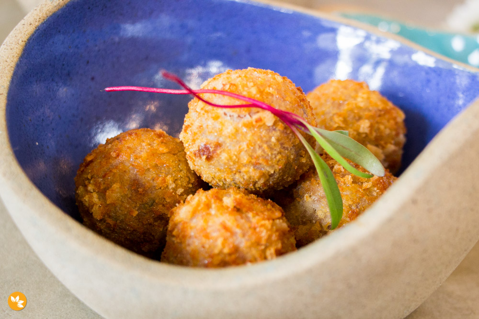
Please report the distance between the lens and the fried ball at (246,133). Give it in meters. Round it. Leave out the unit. 0.16
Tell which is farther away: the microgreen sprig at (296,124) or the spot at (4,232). spot at (4,232)
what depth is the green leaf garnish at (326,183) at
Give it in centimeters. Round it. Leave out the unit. 16
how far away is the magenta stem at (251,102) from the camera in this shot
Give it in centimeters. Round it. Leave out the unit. 16
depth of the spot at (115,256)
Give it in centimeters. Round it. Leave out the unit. 13
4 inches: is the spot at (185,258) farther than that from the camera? yep
